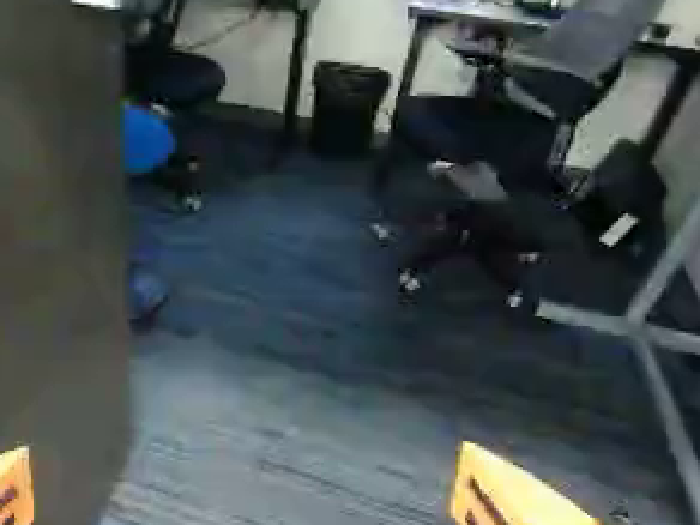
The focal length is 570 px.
Query: Is the spot at pixel x=142, y=439 less than 250 cm out from the lens?
Result: Yes.
Query: Range to the spot at pixel x=612, y=291?
Result: About 237 cm.
Query: How much farther from the camera is the spot at pixel x=478, y=195 than the spot at pixel x=188, y=449?
Result: About 71 cm.
Query: What's the depth to the spot at pixel x=344, y=207?
Result: About 260 cm.
Query: From where this photo was taken, how far away is the spot at pixel x=363, y=435?
Result: About 148 cm.
